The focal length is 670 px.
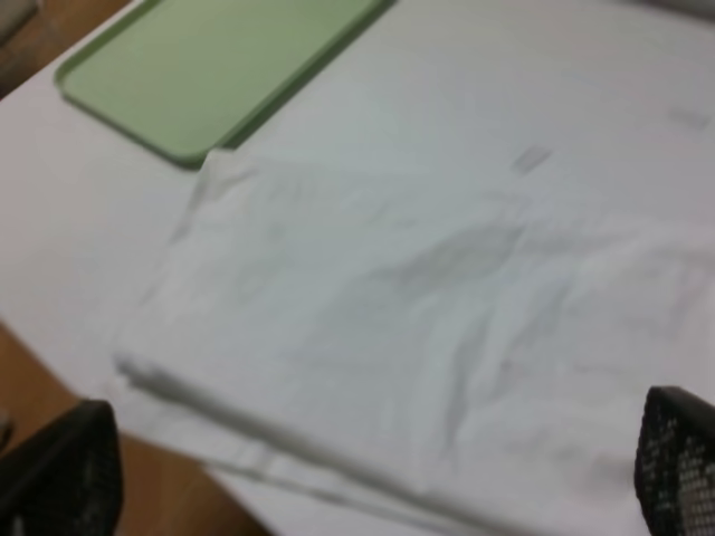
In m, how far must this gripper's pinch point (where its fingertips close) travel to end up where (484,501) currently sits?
0.289

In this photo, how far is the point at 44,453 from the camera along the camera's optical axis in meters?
0.096

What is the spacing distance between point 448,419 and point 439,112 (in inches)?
11.19

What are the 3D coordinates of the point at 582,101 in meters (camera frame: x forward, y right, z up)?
(0.562, 0.188, 0.143)

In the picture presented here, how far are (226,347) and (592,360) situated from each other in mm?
240

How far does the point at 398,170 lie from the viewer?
549 mm

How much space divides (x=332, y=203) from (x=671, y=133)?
0.269 metres

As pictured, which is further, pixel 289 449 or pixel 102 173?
pixel 102 173

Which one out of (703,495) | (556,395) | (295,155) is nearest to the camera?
(703,495)

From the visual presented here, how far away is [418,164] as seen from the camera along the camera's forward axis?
54.9 cm

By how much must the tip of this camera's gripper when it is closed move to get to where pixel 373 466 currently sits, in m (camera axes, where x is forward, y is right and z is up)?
(0.280, 0.006, -0.084)

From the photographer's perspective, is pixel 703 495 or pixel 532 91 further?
pixel 532 91

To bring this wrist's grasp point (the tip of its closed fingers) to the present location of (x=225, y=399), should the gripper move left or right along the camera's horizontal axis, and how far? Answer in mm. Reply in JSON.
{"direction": "left", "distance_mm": 89}

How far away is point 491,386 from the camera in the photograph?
1.378ft

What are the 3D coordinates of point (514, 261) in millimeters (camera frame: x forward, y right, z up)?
(473, 112, 8)

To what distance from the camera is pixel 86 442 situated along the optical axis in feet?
0.337

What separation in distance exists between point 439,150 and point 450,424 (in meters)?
0.242

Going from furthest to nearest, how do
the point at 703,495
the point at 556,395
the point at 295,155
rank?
the point at 295,155
the point at 556,395
the point at 703,495

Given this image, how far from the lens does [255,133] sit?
596 millimetres

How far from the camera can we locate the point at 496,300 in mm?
458

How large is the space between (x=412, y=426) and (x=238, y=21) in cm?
47.1

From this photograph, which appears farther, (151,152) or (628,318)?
(151,152)

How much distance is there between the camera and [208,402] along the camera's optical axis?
44.4cm

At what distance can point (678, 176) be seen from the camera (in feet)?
1.647

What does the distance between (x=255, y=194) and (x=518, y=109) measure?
9.10 inches

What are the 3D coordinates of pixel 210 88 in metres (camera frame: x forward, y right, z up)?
(0.633, -0.135, 0.172)

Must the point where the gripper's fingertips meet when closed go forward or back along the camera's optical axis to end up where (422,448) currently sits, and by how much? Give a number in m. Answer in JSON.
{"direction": "forward", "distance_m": 0.284}
